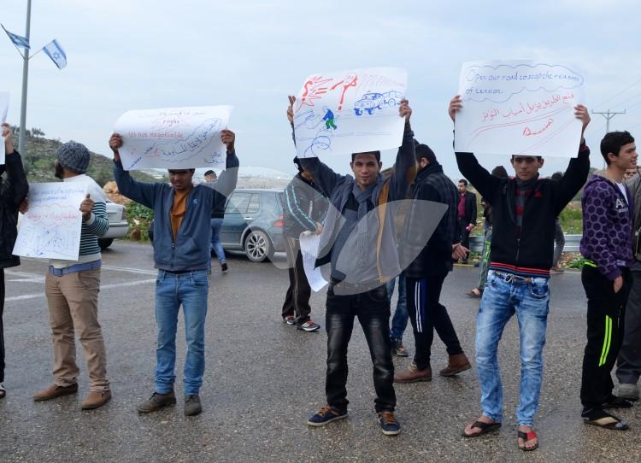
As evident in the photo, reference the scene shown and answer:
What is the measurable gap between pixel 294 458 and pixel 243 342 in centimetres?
277

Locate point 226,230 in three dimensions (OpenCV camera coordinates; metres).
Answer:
(-1.97, -0.03, 13.47)

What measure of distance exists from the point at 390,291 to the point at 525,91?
2151mm

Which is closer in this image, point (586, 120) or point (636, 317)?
point (586, 120)

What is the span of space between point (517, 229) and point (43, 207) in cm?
347

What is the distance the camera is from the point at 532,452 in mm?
3912

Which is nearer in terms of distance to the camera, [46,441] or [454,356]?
[46,441]

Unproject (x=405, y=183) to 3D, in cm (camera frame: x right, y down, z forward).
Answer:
(55, -31, 415)

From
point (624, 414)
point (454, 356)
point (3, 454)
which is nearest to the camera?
point (3, 454)

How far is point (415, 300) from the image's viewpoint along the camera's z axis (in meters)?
5.38

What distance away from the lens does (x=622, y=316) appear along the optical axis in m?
4.52

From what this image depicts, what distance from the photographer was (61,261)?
4.77 metres

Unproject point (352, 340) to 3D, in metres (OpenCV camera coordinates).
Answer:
(0.32, 1.10, 6.48)

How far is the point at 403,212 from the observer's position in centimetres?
452

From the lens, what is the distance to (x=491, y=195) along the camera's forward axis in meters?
4.30

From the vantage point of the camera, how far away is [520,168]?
4.15m

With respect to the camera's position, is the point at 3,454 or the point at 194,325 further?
the point at 194,325

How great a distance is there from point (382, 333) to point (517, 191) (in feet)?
4.22

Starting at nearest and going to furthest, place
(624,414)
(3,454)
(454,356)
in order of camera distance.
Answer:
(3,454) → (624,414) → (454,356)

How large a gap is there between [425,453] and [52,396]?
277cm

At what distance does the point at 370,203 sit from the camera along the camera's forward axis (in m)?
4.16

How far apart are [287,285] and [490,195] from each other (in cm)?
612

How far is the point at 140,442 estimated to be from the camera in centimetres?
403
